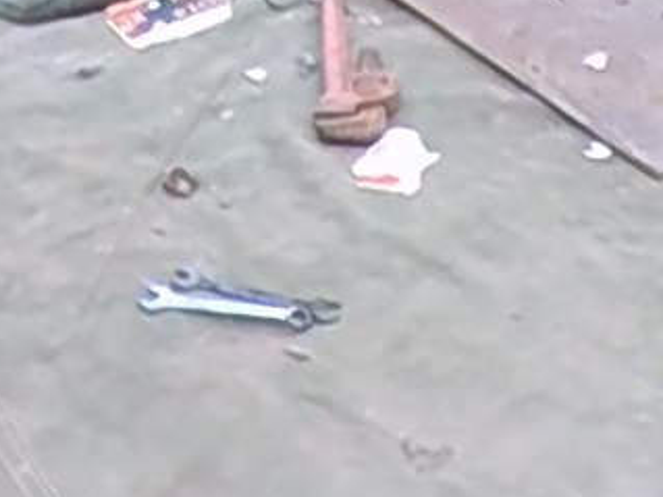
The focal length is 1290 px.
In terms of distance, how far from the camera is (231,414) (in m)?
1.025

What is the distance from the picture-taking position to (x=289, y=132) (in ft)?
4.209

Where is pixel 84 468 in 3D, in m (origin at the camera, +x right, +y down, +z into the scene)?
(-0.191, 0.170, 1.008)

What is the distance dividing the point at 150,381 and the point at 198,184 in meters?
0.235

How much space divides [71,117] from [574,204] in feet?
1.710

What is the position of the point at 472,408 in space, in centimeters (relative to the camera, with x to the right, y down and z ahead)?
(11.5, 13.0, 104.2)

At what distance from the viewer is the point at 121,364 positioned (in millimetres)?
1093

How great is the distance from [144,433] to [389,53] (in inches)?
21.26

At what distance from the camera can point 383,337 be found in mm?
1095

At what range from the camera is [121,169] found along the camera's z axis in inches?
50.07

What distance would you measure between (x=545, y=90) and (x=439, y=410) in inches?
17.11

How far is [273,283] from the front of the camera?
44.97 inches

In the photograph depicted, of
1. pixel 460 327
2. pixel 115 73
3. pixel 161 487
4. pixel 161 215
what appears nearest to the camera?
pixel 161 487

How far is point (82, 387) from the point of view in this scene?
1077 millimetres

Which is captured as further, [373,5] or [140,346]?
[373,5]

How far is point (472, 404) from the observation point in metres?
1.043

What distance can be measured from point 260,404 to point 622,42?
622 millimetres

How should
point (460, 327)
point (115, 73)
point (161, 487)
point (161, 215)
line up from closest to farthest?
point (161, 487)
point (460, 327)
point (161, 215)
point (115, 73)

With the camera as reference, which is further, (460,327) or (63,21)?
(63,21)

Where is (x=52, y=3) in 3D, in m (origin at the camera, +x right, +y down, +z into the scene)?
(-0.309, -0.273, 1.445)

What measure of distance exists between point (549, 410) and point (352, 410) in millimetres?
160

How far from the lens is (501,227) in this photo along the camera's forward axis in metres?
1.175
